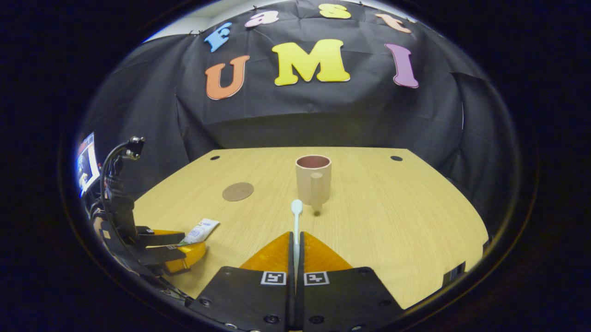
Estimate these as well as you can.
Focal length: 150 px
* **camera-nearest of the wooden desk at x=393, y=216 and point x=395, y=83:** wooden desk at x=393, y=216
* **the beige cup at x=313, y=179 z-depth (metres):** 0.258
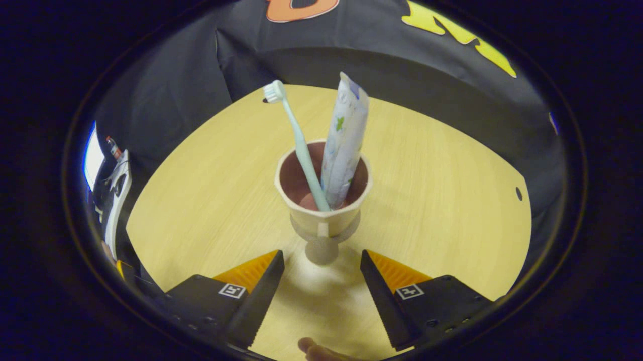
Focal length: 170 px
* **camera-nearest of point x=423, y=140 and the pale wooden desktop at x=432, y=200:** pale wooden desktop at x=432, y=200
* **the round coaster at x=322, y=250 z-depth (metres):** 0.168
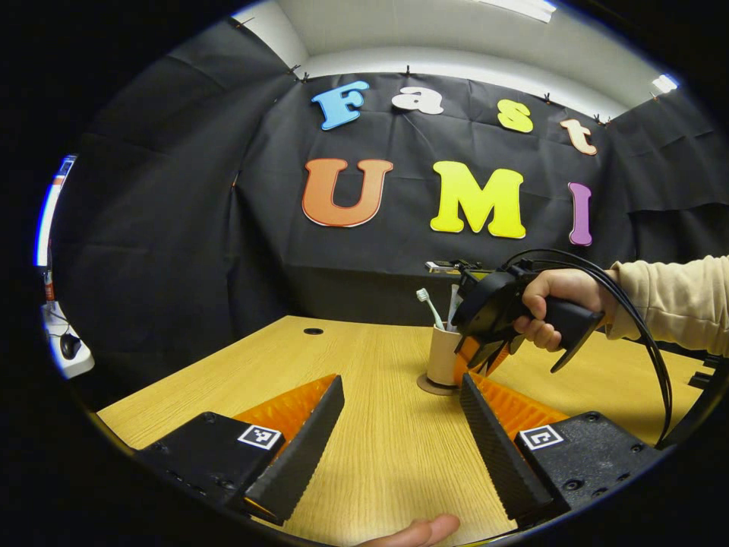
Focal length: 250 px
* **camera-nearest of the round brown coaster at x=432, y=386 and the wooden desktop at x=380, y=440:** wooden desktop
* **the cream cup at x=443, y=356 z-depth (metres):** 0.308
